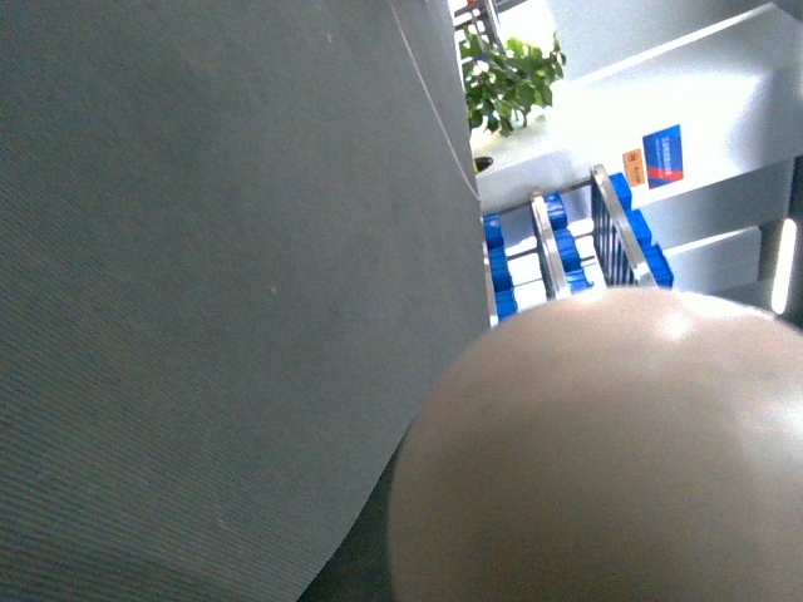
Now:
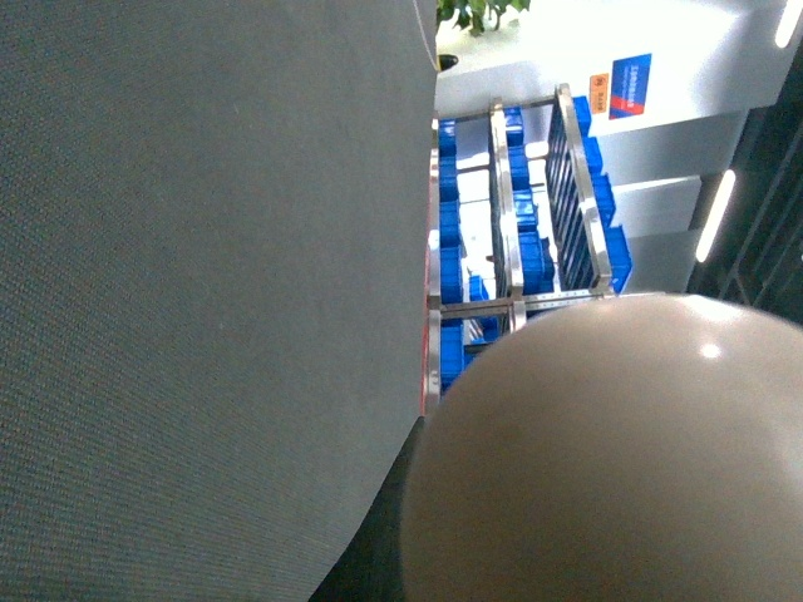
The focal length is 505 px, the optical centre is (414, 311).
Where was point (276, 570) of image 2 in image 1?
out of view
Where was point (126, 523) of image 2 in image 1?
out of view
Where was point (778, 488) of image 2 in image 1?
on the gripper
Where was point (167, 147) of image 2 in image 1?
[306, 394]
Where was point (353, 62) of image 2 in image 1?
[412, 238]
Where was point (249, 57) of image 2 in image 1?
[344, 291]
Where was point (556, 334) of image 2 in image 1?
on the gripper
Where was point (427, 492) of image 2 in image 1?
on the gripper
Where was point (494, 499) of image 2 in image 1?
on the gripper
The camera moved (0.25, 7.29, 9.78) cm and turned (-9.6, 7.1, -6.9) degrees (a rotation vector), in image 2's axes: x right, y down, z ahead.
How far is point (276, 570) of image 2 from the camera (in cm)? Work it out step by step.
Same point in image 1: out of view, so can't triangulate
Depth by eye ≈ 33.8 cm
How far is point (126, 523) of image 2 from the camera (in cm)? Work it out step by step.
Same point in image 1: out of view, so can't triangulate
Depth by eye ≈ 21.5 cm
